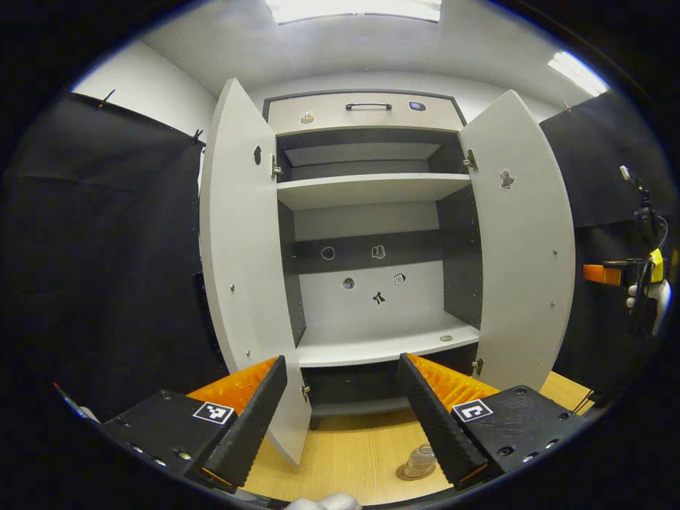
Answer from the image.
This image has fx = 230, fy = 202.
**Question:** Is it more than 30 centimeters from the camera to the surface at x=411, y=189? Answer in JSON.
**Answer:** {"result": true}

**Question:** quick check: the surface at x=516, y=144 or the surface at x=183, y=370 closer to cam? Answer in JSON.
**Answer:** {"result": "surface at x=516, y=144"}

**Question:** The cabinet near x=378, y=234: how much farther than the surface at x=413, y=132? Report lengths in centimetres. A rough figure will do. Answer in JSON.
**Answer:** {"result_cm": 22}

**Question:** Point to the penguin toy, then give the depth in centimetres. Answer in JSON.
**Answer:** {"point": null, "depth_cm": null}

